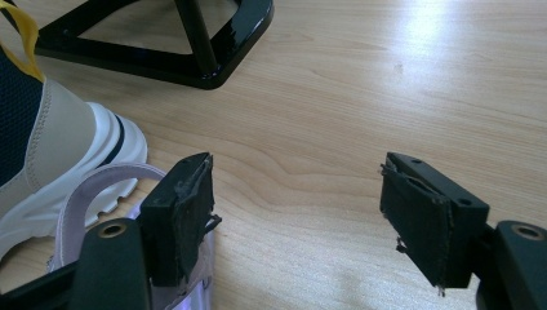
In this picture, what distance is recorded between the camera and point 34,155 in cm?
14.2

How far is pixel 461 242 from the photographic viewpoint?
0.218ft

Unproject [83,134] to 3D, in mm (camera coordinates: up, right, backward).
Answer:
(11, -110, -161)

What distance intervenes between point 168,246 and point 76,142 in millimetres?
128

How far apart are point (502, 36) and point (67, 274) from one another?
0.34 meters

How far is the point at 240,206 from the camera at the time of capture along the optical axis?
0.577 ft

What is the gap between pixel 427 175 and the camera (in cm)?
7.9

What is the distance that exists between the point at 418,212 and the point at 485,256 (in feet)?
0.06

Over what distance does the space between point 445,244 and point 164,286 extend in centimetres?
7.0

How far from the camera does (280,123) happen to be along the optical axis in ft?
0.71

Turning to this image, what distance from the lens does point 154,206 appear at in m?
0.07

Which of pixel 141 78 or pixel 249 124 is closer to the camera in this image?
pixel 249 124

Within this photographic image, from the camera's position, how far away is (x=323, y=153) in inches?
7.65

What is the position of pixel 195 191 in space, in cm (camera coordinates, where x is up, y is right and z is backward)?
(-1.0, -2.2, -7.8)

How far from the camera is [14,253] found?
0.563 ft

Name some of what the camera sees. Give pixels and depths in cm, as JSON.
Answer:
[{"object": "sneaker", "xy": [58, 149], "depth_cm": 15.1}]

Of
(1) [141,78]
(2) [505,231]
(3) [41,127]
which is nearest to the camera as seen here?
(2) [505,231]

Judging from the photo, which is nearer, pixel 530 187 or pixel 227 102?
pixel 530 187
